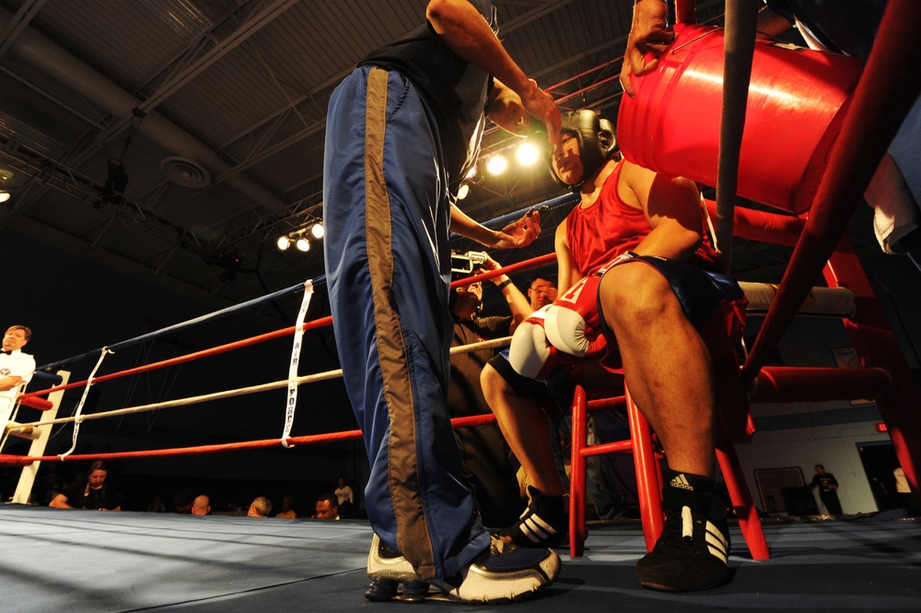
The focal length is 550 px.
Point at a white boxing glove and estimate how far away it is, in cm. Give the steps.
Pixel: (576, 320)
Edges: (570, 354), (583, 277)
Span in the image = √((583 - 570)² + (354 - 277)²) = 78 px
Actual span ≈ 21.5 cm
Depth = focal length · actual span / span in the image = 550 · 21.5 / 78 = 151.6 cm
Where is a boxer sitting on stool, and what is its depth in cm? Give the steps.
Pixel: (639, 335)
Edges: (610, 124), (650, 585)
Span in the image = √((650 - 610)² + (585 - 124)²) = 463 px
Actual span ≈ 125.5 cm
Depth = focal length · actual span / span in the image = 550 · 125.5 / 463 = 149.1 cm
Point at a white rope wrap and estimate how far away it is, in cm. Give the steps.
Pixel: (295, 362)
Edges: (285, 445), (308, 281)
Span in the image = √((308 - 285)² + (445 - 281)²) = 166 px
Actual span ≈ 79.2 cm
Depth = focal length · actual span / span in the image = 550 · 79.2 / 166 = 262.4 cm
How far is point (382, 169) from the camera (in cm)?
134.0
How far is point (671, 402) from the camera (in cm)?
136.2
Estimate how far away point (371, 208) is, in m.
1.31
